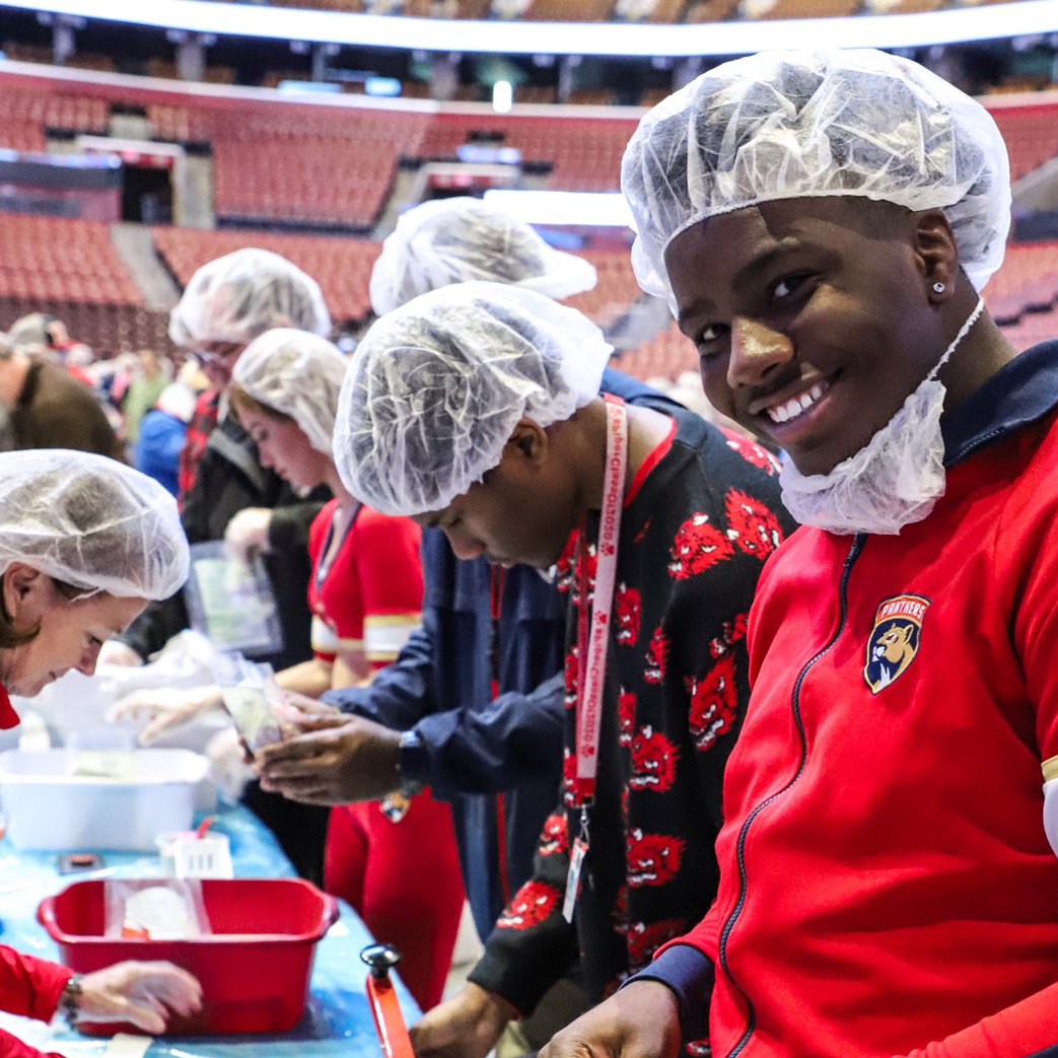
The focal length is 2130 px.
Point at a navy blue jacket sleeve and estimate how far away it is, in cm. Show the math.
Position in the image: (494, 743)
Edge pixels: (407, 775), (562, 717)
Size in the image = √((562 - 407)² + (775 - 717)²) = 165 px
Physical size ≈ 19.4 cm
Distance = focal length · physical size / size in the image = 2130 · 19.4 / 165 = 250.4 cm
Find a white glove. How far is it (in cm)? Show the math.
Position in the image: (163, 708)
Edge pixels: (106, 718), (219, 699)
Size in the image = √((219 - 106)² + (718 - 699)²) = 115 px
Physical size ≈ 18.3 cm
Distance = focal length · physical size / size in the image = 2130 · 18.3 / 115 = 338.9 cm
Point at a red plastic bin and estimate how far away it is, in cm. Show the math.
Position in the image: (223, 960)
Edge pixels: (48, 932), (310, 957)
Size in the image = √((310 - 48)² + (957 - 932)²) = 263 px
Physical size ≈ 29.9 cm
Distance = focal length · physical size / size in the image = 2130 · 29.9 / 263 = 242.2 cm
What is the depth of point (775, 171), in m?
1.62
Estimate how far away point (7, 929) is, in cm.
270.8
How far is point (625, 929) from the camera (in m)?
2.16
